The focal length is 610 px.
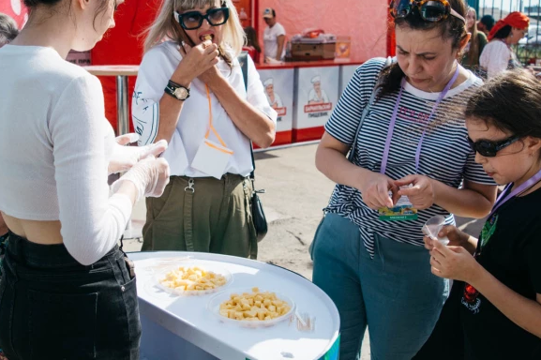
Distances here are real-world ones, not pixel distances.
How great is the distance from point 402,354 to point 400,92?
0.89 metres

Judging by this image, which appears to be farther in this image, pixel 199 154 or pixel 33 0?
pixel 199 154

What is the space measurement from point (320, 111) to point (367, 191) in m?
7.39

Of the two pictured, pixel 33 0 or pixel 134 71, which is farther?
pixel 134 71

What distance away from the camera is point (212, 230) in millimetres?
2574

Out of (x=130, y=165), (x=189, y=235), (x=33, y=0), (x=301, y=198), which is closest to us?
(x=33, y=0)

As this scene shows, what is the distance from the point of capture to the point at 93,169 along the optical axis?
4.14 ft

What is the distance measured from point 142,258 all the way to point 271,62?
8277mm

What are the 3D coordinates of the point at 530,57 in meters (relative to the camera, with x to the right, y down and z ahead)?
(4.94, -2.34, 11.79)

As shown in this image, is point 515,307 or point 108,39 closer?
point 515,307

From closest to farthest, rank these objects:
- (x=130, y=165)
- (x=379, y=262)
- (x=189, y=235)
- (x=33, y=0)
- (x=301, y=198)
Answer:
(x=33, y=0) → (x=130, y=165) → (x=379, y=262) → (x=189, y=235) → (x=301, y=198)

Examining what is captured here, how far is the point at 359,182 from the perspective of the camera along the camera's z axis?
6.73 feet

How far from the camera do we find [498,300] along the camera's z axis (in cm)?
176

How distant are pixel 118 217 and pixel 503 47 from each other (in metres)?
7.12

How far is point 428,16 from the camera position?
6.41ft

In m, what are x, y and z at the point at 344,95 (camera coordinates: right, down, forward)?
(0.27, -0.31, 2.25)

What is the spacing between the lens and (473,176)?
6.96ft

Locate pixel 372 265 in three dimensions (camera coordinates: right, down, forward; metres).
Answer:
(0.35, 0.29, 2.11)

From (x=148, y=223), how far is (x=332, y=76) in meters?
7.06

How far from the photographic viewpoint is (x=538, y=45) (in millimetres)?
11892

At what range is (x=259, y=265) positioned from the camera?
2.30 m

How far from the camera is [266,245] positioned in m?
5.05

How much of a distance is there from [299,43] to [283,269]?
7.53 metres
